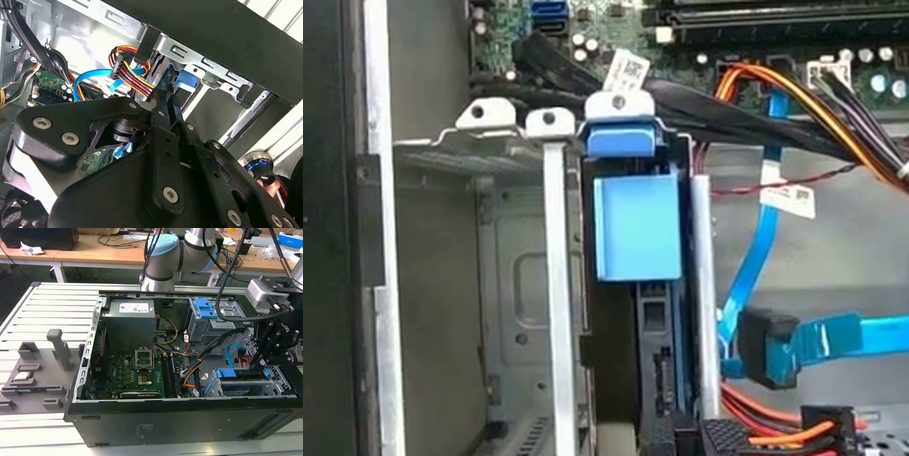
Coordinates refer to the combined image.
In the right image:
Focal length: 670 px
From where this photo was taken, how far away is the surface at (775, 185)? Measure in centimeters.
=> ~25 centimeters
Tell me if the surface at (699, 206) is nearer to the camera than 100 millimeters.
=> No
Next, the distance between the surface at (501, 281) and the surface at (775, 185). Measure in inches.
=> ~6 inches
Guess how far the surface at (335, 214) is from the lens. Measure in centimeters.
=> ~16 centimeters
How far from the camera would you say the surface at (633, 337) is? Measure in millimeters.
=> ~175 millimeters
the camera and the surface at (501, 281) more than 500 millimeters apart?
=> No
